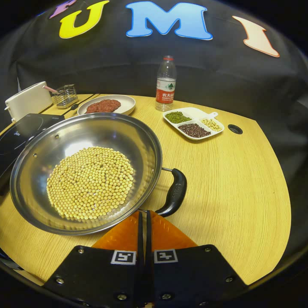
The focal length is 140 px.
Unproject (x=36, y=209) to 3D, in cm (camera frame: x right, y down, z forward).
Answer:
(-18.2, 9.9, 13.7)

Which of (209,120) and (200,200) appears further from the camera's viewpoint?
(209,120)

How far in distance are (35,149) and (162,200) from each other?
0.28 metres

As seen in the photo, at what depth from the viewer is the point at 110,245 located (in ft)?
0.24

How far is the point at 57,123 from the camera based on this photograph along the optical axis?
0.798ft

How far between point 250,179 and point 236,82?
41.9cm

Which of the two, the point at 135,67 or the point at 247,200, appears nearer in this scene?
the point at 247,200

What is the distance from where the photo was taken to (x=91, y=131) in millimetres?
279

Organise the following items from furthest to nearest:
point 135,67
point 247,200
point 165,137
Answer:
point 135,67
point 165,137
point 247,200

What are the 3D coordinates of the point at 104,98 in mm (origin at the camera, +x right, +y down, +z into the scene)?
(-198, -261, 497)

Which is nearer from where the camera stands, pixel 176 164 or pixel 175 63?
pixel 176 164

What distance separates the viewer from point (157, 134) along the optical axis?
367mm

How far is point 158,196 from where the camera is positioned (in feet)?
0.76

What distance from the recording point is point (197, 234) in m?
0.18

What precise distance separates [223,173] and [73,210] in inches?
11.88

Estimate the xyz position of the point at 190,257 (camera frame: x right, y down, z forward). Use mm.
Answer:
(24, 68, 56)

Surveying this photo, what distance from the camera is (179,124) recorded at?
368 millimetres

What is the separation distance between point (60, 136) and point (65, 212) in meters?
0.19

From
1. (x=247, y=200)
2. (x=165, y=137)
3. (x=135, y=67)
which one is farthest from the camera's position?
(x=135, y=67)

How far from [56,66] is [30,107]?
33.7cm

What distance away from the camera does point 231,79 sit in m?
0.39

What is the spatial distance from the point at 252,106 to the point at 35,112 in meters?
0.97

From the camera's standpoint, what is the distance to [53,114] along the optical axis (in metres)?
0.46
